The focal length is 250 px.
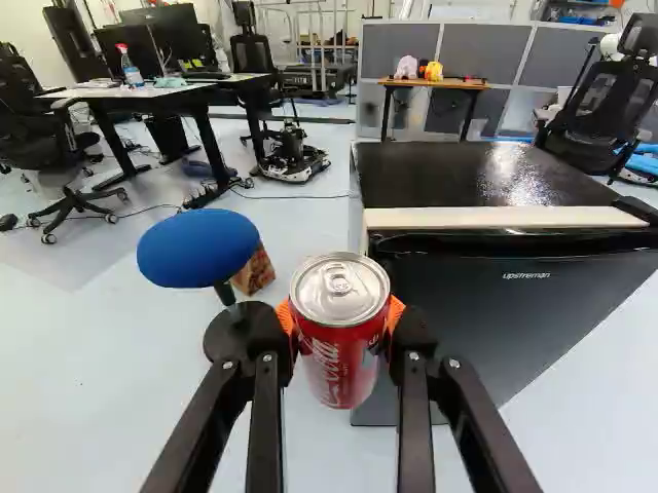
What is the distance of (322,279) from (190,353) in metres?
1.148

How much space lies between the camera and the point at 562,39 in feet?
7.224

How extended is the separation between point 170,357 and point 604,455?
1619 millimetres

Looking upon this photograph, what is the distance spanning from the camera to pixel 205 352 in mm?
952

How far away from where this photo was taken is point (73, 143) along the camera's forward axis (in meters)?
1.365

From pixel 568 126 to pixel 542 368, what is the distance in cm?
175.7

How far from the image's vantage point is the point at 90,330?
1.109 meters

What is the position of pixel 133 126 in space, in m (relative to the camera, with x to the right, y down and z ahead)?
(-3.436, -2.189, 3.998)

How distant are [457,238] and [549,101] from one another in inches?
134.85

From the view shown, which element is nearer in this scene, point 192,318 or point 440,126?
point 192,318

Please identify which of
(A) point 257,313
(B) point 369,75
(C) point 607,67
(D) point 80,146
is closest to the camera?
(A) point 257,313

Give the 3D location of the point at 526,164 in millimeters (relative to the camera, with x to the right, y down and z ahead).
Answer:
(404, -201, 522)

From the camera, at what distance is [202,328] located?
111.6 cm

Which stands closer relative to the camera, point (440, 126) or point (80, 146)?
point (80, 146)

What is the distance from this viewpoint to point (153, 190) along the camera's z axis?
2232 millimetres

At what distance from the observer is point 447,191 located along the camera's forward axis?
1.417 ft

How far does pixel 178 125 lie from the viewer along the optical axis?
9.119 ft

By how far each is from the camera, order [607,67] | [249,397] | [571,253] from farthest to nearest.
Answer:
[607,67] → [571,253] → [249,397]

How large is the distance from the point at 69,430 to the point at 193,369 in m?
0.424

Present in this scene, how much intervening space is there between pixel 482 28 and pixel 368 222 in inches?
126.93

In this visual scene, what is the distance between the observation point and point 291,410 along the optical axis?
866 mm

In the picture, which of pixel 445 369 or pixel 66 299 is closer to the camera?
pixel 445 369

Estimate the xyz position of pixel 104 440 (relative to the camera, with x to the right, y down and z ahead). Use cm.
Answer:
(-79.0, 61.3, 78.8)
